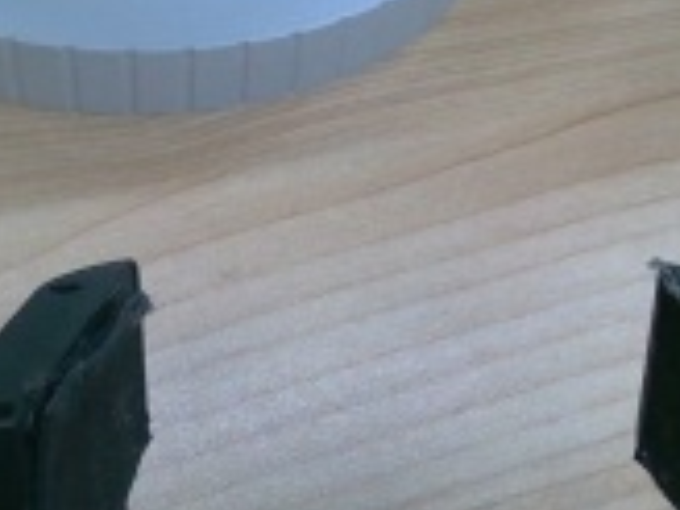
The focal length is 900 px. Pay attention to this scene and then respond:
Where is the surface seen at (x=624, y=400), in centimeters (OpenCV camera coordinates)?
(4.6, 2.4, 14.8)

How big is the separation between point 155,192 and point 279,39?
3.6cm

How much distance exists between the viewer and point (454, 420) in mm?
141

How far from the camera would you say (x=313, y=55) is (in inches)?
6.71

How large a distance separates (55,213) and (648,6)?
0.140 metres

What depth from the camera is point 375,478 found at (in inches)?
5.25

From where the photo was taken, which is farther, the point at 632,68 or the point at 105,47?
the point at 632,68

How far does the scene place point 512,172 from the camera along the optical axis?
6.79 inches

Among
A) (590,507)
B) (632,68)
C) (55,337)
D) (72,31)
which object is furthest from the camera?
(632,68)

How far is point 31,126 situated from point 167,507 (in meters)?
0.075

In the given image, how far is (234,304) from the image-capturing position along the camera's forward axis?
147 mm

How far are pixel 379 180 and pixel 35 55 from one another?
6.5cm

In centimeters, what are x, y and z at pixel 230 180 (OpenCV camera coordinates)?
(-2.0, -1.3, 16.1)

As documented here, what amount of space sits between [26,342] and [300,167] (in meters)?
0.091

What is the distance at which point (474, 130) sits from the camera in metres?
0.177

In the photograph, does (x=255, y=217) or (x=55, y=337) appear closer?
(x=55, y=337)

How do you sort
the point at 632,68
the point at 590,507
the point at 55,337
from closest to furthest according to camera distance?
the point at 55,337 < the point at 590,507 < the point at 632,68

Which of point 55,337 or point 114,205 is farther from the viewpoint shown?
point 114,205

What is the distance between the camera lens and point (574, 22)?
0.659 feet

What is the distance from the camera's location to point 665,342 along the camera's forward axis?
0.316ft

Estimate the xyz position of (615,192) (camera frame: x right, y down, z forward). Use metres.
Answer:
(0.052, -0.012, 0.174)

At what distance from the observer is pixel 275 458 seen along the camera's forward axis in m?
0.133
